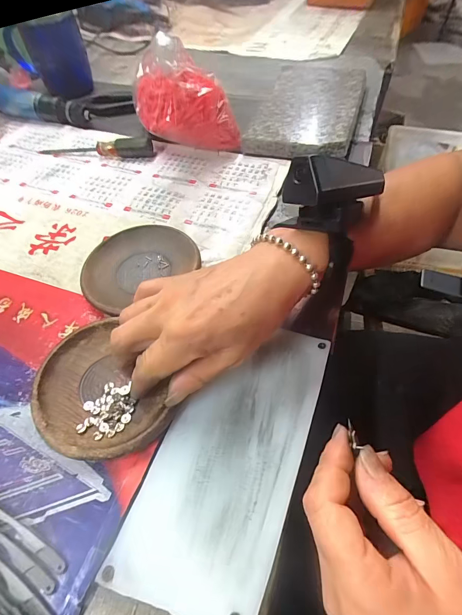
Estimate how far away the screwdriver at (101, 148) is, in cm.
46.6
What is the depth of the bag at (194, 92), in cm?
43.0
